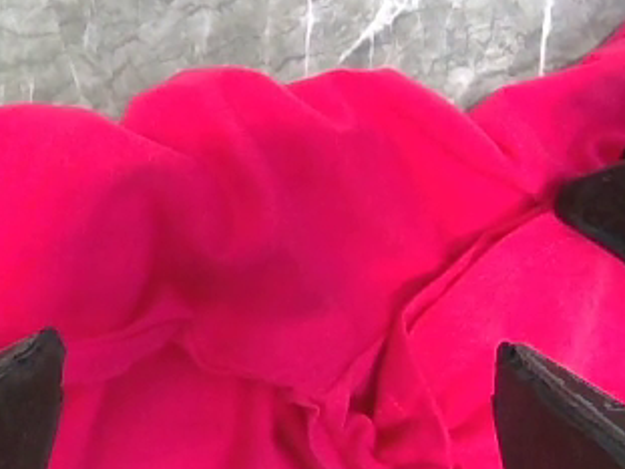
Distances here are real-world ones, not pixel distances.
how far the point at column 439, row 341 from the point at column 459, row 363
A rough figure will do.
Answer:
roughly 13 mm
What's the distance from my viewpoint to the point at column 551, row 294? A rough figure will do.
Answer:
roughly 282 mm
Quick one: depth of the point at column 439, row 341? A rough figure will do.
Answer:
roughly 270 mm
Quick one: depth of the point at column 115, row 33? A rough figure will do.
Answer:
roughly 245 mm
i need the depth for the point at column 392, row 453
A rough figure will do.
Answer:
roughly 260 mm
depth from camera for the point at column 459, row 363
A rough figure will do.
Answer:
roughly 275 mm
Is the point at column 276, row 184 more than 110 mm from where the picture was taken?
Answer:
yes
